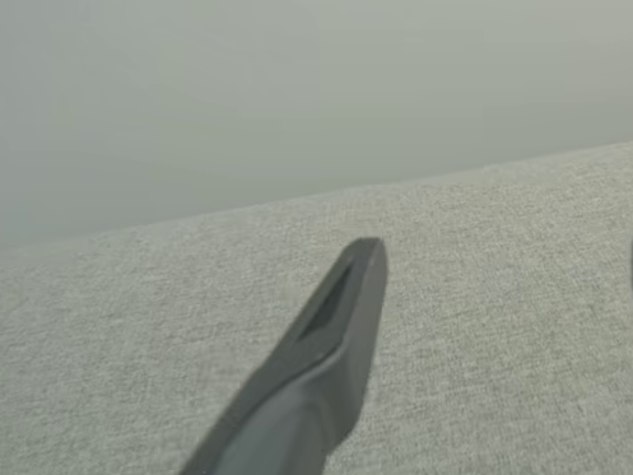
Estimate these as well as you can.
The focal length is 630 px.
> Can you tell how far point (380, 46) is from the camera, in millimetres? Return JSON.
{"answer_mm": 497}
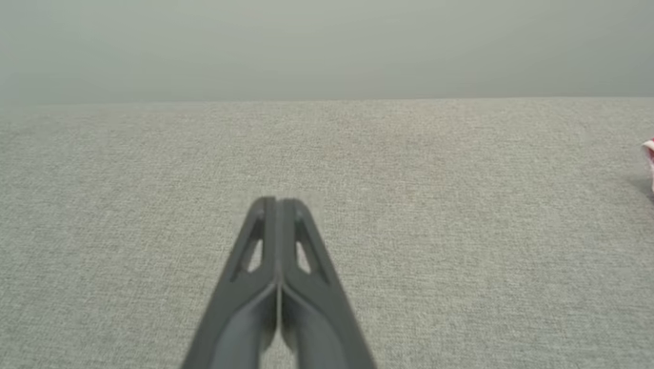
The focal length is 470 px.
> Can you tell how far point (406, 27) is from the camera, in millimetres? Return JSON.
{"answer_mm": 588}
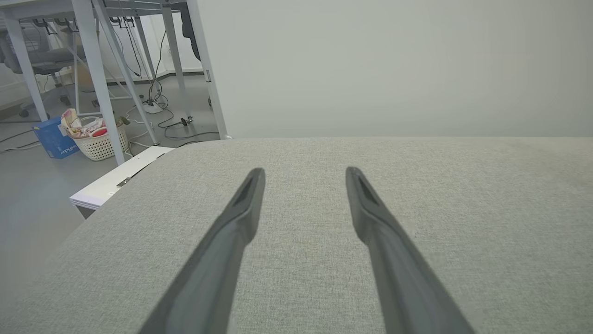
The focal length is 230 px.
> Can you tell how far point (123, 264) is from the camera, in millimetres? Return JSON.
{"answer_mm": 240}
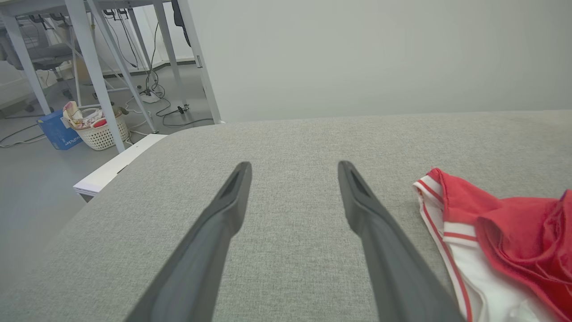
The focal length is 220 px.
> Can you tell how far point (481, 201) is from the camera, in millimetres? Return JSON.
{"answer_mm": 184}
